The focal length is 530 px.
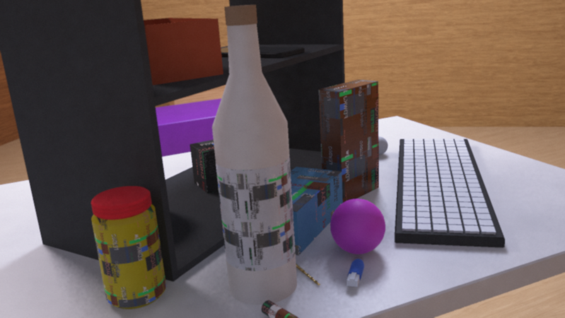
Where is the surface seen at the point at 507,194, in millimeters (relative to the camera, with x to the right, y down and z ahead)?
(338, 53, 800)

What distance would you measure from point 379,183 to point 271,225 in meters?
0.382

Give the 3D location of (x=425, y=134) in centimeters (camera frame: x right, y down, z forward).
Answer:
(30.4, -5.2, 113.3)

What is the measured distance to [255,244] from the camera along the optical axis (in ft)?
1.764

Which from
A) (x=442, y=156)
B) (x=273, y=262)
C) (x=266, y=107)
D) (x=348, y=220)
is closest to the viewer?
(x=266, y=107)

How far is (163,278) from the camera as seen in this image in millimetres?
581

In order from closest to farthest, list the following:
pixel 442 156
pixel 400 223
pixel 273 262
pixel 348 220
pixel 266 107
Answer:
pixel 266 107, pixel 273 262, pixel 348 220, pixel 400 223, pixel 442 156

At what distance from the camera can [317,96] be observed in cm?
99.9

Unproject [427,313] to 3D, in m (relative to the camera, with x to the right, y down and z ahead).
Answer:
(0.152, 0.163, 0.560)

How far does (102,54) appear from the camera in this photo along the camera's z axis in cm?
56.4

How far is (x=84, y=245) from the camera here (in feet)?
2.239

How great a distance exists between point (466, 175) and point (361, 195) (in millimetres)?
172

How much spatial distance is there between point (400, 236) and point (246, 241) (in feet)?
0.736

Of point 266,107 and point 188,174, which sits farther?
point 188,174

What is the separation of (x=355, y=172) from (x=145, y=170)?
1.122 ft

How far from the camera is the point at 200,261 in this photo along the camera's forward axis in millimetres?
655

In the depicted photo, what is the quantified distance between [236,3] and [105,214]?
2.032ft

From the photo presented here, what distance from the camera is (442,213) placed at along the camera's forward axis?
0.707 metres

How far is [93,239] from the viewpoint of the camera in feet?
2.198

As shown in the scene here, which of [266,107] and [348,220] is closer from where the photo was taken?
[266,107]

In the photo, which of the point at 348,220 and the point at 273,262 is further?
the point at 348,220

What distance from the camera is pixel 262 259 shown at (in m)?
0.543

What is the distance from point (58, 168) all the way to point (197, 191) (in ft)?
0.818
